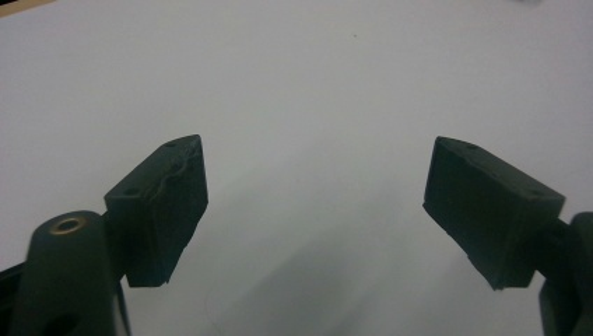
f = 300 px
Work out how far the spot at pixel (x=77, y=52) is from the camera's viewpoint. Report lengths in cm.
24.6 cm
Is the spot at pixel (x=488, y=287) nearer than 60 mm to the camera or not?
no
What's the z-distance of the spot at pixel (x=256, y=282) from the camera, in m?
0.124 m
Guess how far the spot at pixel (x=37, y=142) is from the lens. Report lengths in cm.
18.1 cm
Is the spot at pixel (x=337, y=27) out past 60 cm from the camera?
no
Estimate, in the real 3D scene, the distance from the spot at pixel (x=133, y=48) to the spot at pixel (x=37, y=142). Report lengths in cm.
10.8 cm
